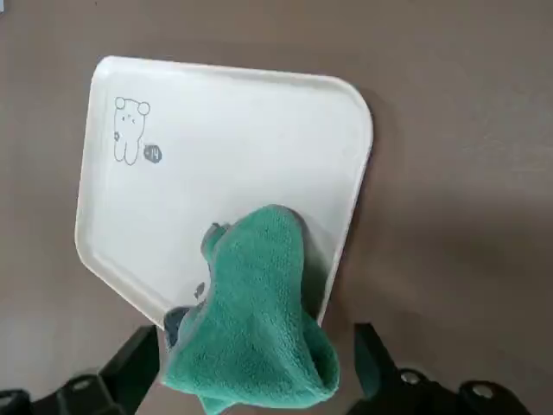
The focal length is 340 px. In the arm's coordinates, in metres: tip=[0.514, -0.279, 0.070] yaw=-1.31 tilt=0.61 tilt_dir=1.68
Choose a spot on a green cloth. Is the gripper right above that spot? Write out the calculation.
Green cloth: pixel (251, 347)
Spot straight below the gripper: (280, 315)
Offset right in the image: about -0.021 m
Offset up in the image: about -0.023 m
Image right, in the arm's axes = (cos(yaw), sin(yaw)) = (cos(-1.31), sin(-1.31)) = (0.258, -0.966)
Image up, in the arm's axes = (-sin(yaw), cos(yaw)) = (0.966, 0.258)
Move = offset right * image right + offset up * image up = -0.021 * (0.258, -0.966) + (-0.023) * (0.966, 0.258) = (-0.028, 0.014) m
Target = tip + move = (0.514, -0.279) + (-0.028, 0.014) = (0.486, -0.265) m
Length of the move = sqrt((-0.028)^2 + 0.014^2) = 0.031 m
Lined up (within 0.02 m)? 0.031 >= 0.02, so no
